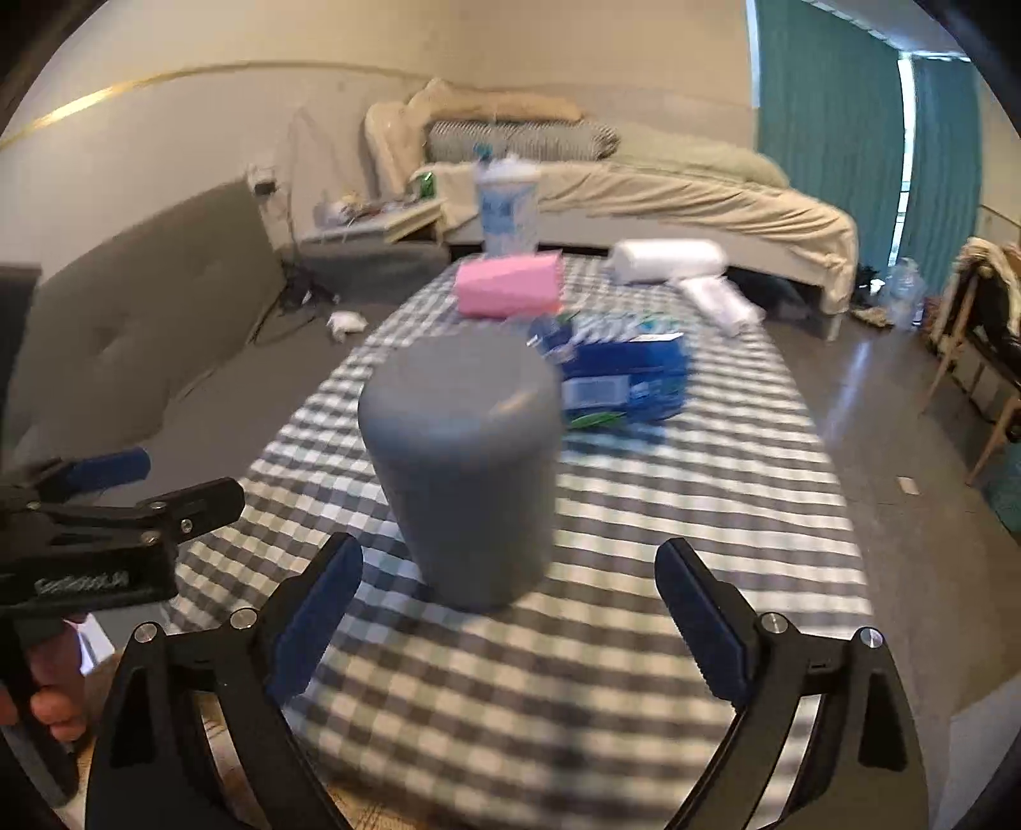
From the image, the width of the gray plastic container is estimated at 5.7 centimetres.
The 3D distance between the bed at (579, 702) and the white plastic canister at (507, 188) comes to 46.7 centimetres.
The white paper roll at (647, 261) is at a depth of 41.2 centimetres.
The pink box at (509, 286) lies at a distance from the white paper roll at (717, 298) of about 21.8 centimetres.
